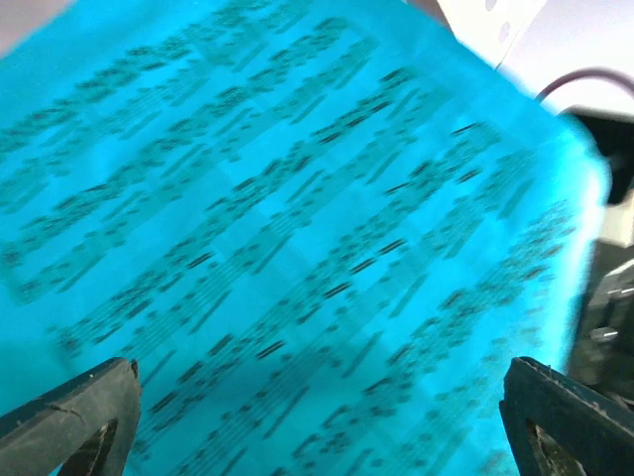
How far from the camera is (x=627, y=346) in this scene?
0.594 feet

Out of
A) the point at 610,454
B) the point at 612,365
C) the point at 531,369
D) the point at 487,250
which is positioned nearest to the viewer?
the point at 610,454

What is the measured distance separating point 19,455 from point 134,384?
0.034 meters

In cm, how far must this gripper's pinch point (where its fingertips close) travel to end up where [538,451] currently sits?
4.9

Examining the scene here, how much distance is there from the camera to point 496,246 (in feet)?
0.422

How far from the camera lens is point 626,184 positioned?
182mm

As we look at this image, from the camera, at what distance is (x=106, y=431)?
8.2 centimetres

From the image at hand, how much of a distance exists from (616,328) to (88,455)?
0.211 m

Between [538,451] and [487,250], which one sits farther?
[487,250]

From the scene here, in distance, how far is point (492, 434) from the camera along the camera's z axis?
118 millimetres

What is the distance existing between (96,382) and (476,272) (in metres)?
0.112

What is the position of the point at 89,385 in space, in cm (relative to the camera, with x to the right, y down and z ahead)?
(-4.4, 2.9, 7.6)

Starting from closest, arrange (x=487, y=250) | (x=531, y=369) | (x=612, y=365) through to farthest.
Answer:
(x=531, y=369)
(x=487, y=250)
(x=612, y=365)

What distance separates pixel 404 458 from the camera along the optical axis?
115 mm

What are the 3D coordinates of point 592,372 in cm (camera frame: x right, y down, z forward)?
(12.9, 6.2, 17.7)

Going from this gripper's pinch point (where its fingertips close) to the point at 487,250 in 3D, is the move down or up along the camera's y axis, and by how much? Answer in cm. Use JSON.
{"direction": "up", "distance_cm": 3.1}

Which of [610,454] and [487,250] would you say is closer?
[610,454]

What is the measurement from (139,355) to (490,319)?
0.117 m

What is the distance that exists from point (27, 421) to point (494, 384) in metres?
0.120

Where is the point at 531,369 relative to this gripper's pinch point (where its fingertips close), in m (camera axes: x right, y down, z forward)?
(0.045, -0.007, -0.014)

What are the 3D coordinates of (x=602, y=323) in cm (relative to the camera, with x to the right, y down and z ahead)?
(13.0, 3.8, 17.3)

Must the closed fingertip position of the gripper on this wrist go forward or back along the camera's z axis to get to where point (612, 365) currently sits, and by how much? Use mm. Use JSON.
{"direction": "forward", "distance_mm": 86}

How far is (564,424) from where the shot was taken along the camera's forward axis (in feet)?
0.230

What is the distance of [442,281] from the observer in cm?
12.8

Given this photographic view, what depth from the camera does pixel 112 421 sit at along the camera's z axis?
83 millimetres
